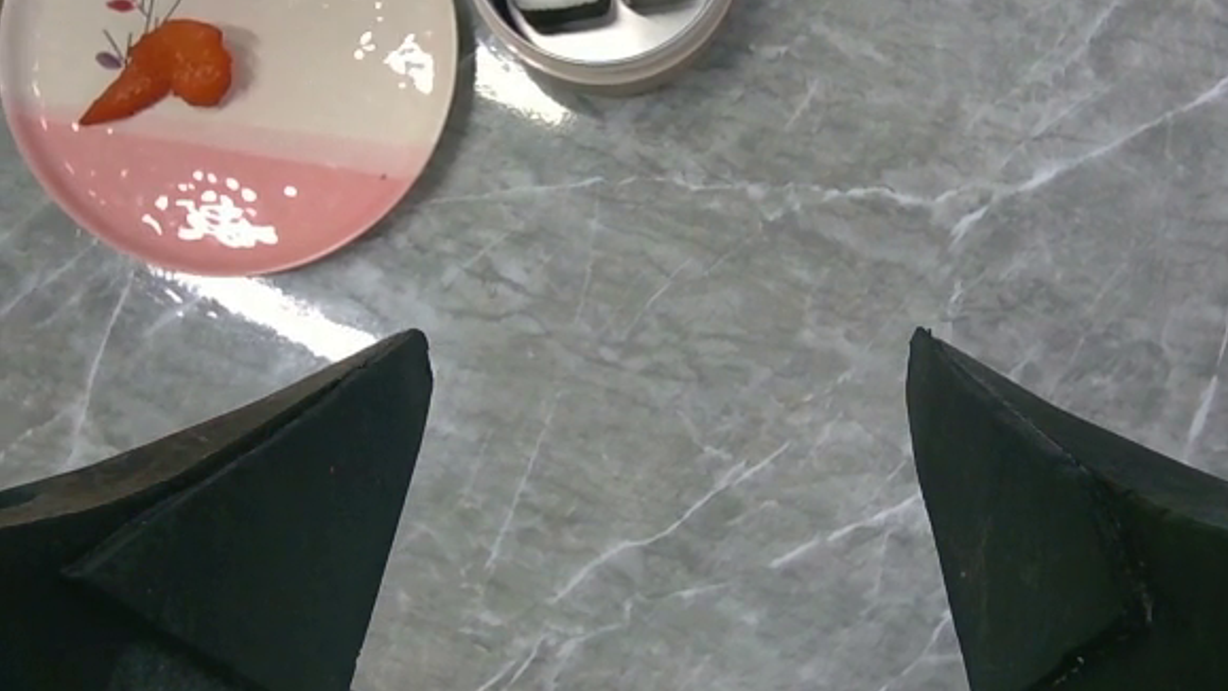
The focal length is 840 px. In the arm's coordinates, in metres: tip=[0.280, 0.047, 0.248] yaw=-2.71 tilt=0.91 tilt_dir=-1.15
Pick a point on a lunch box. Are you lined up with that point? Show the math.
Lunch box: at (603, 68)
Where the gripper would land if lowered vertically: (682, 308)
Offset right in the image ~ -0.032 m
Offset up in the image ~ 0.101 m
Image right, in the arm's axes = (cos(yaw), sin(yaw)) = (cos(-2.71), sin(-2.71)) = (-0.908, -0.418)
Image up, in the arm's axes = (-sin(yaw), cos(yaw)) = (0.418, -0.908)
Move = offset right * image right + offset up * image up = -0.032 * (-0.908, -0.418) + 0.101 * (0.418, -0.908) = (0.071, -0.078) m
New position = tip + move = (0.280, 0.047) + (0.071, -0.078) = (0.351, -0.031) m
Distance to move = sqrt(0.071**2 + (-0.078)**2) = 0.105 m
Lined up (within 0.02 m)? 0.105 >= 0.02, so no
